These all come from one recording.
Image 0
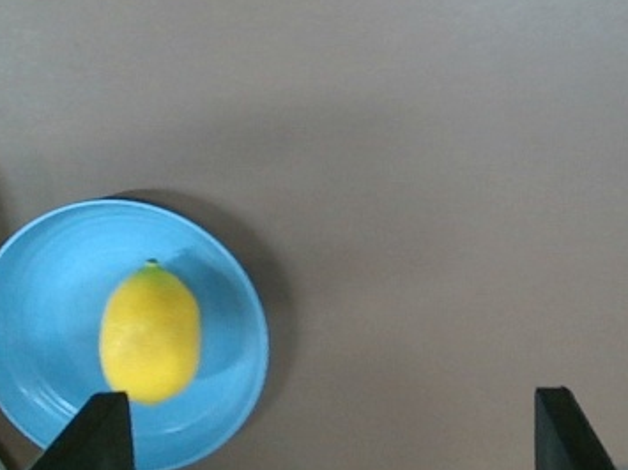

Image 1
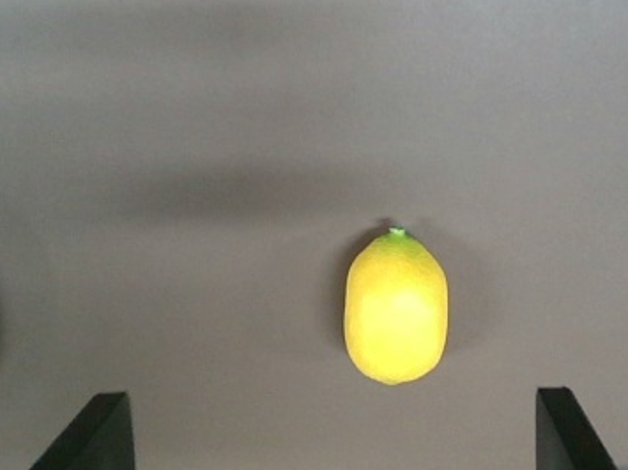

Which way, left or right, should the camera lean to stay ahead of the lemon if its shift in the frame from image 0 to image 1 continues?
right

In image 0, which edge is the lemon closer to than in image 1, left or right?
left

